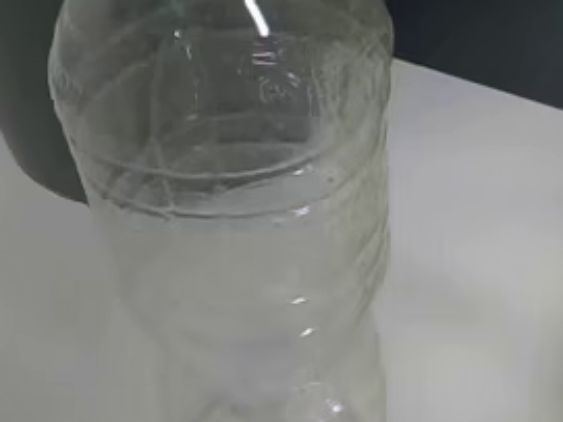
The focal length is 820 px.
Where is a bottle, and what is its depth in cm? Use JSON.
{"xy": [223, 90], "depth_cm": 13.4}
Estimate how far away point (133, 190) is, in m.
0.148
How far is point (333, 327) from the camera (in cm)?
17.9
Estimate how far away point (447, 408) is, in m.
0.267
